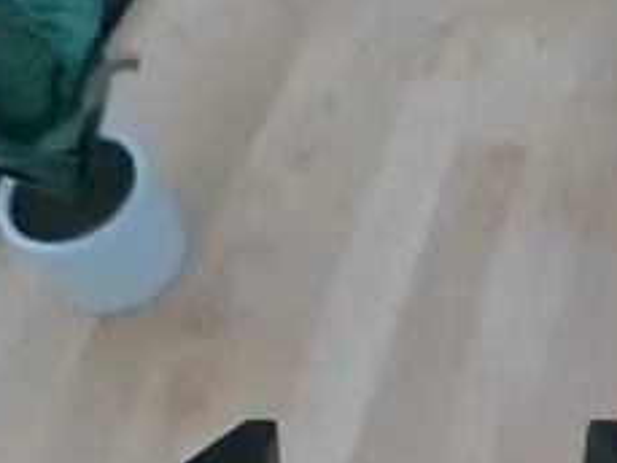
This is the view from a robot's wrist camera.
dist the surface at (311, 122) to the surface at (95, 267) (centimeters): 19
the surface at (95, 267) camera range (centimeters): 52
nearer of the surface at (526, 262) and the surface at (311, 122): surface at (526, 262)
camera range to the surface at (397, 300) (centimeters): 53
